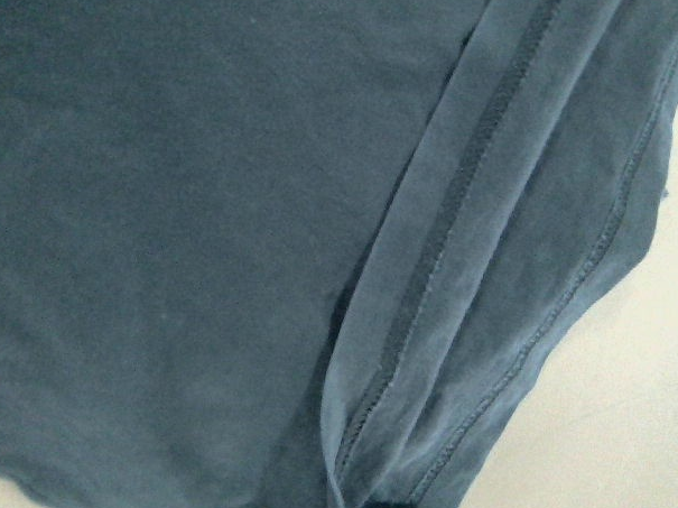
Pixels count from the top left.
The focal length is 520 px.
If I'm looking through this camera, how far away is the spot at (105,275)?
About 15.2 cm from the camera.
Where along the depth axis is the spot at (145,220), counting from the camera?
Looks like 15.5 cm.
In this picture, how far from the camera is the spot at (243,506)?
Around 17.4 cm.
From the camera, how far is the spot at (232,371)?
I'd say 16.6 cm.
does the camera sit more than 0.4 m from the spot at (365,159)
No.
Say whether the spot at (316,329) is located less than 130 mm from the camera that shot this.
No.
